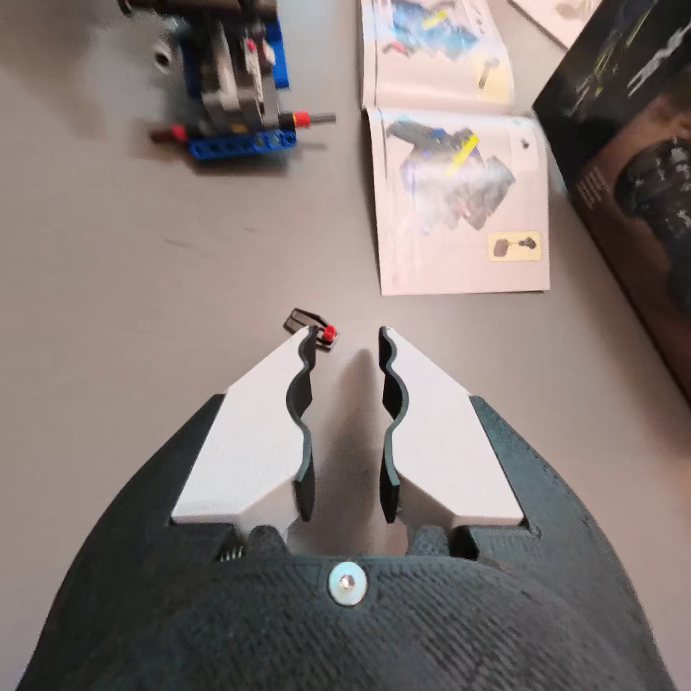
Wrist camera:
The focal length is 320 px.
What is the distance between the red pin at (329, 332) and the spot at pixel (323, 411), measured point to point?
Best guess: 39 mm.

Check if the spot at pixel (185, 498) is closer to camera than the red pin at (329, 332).
yes

Looking at this photo, what's the depth of the spot at pixel (623, 3)?
I'd estimate 175 mm.

Estimate, in the real 3D scene, the distance from the spot at pixel (623, 3) to the spot at pixel (483, 667).
The distance is about 287 mm.

